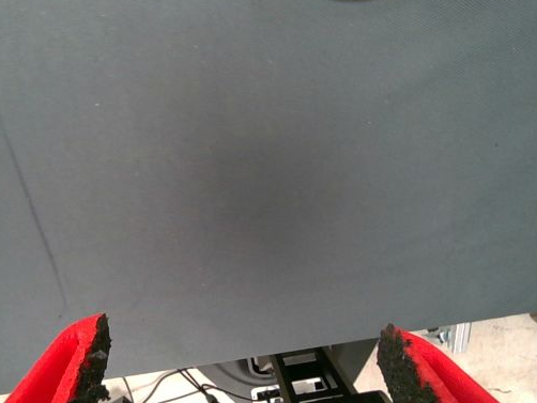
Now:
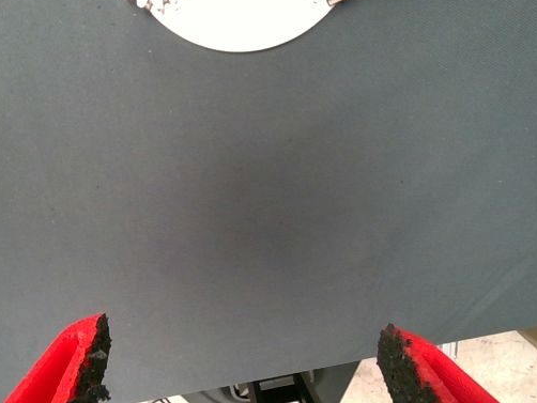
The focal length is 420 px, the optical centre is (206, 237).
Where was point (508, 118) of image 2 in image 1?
out of view
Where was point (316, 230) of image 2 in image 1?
[401, 193]
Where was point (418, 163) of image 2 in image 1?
[514, 126]
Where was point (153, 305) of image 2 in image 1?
[229, 265]
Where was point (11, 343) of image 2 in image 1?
[81, 300]
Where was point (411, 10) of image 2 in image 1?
out of view
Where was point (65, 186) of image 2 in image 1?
[153, 138]
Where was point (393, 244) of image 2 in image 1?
[476, 210]
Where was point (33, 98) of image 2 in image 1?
[129, 42]
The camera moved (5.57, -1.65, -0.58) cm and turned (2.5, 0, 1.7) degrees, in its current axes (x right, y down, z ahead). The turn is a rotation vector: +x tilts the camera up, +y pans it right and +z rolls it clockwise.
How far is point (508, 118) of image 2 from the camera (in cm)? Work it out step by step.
In image 1: out of view, so can't triangulate
Estimated depth ≈ 26.9 cm
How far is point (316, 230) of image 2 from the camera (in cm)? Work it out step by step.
In image 1: (401, 193)
Lens distortion: small
Without the rotation = (401, 193) rotated by (-2.5, 0, -1.7) degrees = (399, 206)
Parallax in x = 399 - 316 = 83 px
Pixels from centre = 399 - 206 = 193 px
Depth = (focal length · move right - pixels from centre · move ahead) / parallax = (420 · 5.57 - 193 · (-0.58)) / 83 = (2339.4 - (-111.94)) / 83 = 2451.34 / 83 = 29.5 cm
